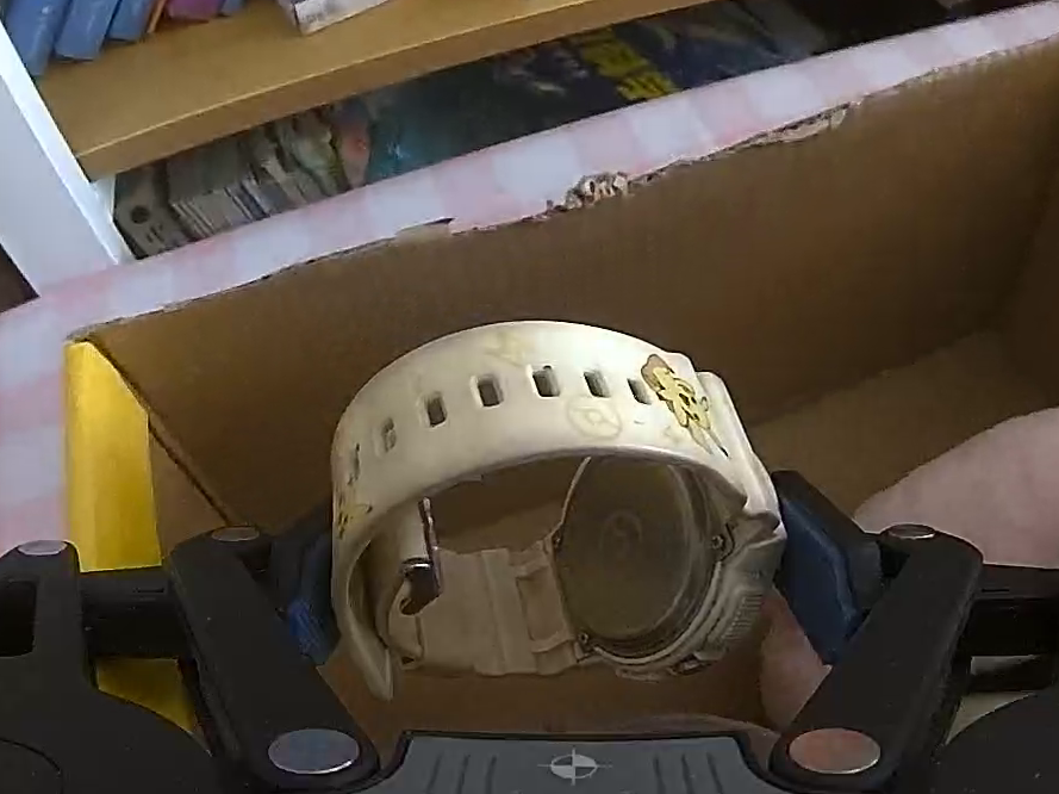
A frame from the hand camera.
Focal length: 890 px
Is the white plastic wristwatch less than 0.02 m in width? No.
Moving the white plastic wristwatch toward the brown cardboard box near 922,267: is that a move to the left or to the right in this view? right
The brown cardboard box near 922,267 is the goal; which way does the white plastic wristwatch move relative to the camera: farther or closer? farther
In the image, going from the brown cardboard box near 922,267 to the white plastic wristwatch, is the direction up or down? down
